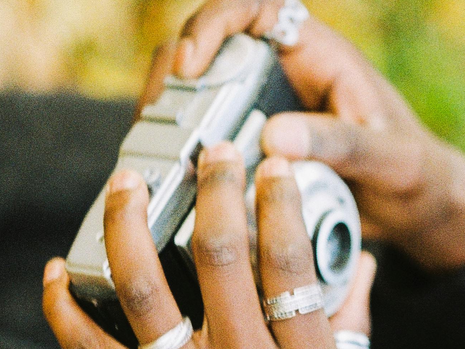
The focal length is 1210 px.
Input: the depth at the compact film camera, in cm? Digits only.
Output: 41.1
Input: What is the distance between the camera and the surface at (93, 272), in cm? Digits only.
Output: 39.6
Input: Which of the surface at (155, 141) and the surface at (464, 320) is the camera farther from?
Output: surface at (464, 320)
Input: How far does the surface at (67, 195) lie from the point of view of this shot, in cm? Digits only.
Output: 59.6
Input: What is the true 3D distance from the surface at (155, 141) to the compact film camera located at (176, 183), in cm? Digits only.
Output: 2.4
